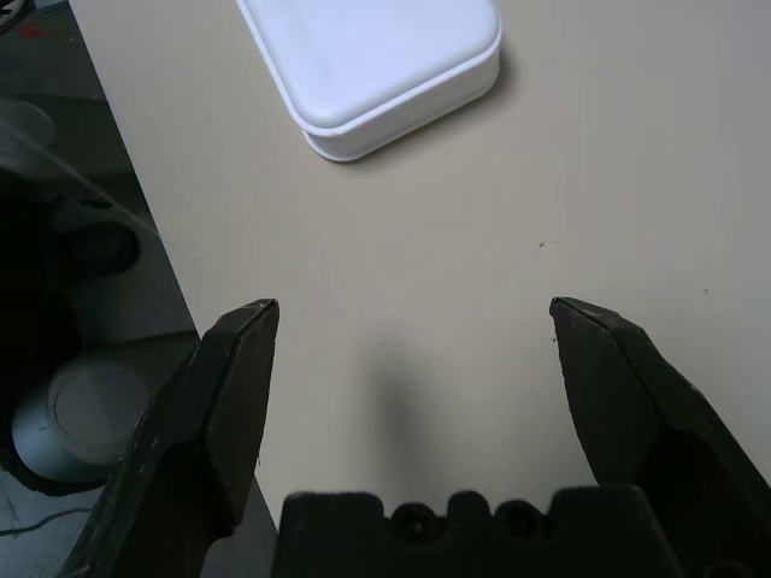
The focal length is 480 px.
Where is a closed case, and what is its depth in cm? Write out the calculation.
Location: (386, 54)
Edge pixels: (275, 81), (494, 81)
Apparent size = 494 − 275 = 219 px
Real size ≈ 9.0 cm
Distance = focal length × real size ÷ apparent size = 480 × 9.0 ÷ 219 = 19.7 cm
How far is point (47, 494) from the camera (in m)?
0.338
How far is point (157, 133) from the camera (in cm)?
20.9
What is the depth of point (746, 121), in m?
0.173
